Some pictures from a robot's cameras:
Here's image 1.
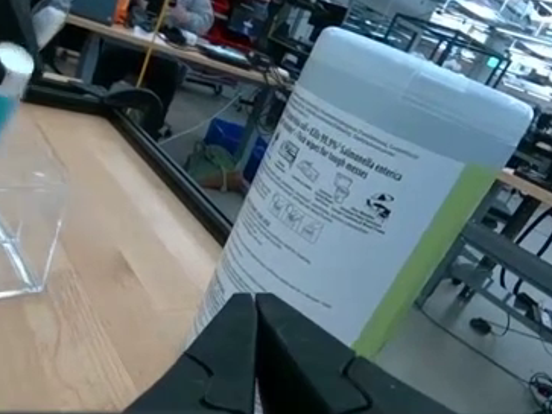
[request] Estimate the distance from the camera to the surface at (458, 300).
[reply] 313.8 centimeters
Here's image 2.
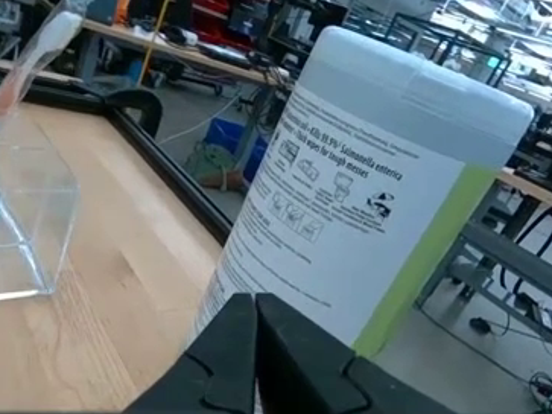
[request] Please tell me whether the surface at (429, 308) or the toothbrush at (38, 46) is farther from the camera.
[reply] The surface at (429, 308)
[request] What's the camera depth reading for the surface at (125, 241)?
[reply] 41.1 centimeters
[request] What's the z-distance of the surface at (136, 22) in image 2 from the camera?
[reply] 238.6 centimeters
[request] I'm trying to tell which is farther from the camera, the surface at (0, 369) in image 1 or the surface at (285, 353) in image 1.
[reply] The surface at (0, 369) in image 1
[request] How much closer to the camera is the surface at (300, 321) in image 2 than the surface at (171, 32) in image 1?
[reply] 238.6 centimeters
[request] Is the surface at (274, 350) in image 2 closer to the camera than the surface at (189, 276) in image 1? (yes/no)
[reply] Yes
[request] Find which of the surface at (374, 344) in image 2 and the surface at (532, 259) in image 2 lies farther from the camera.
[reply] The surface at (532, 259) in image 2
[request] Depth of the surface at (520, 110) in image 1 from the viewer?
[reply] 22.7 centimeters
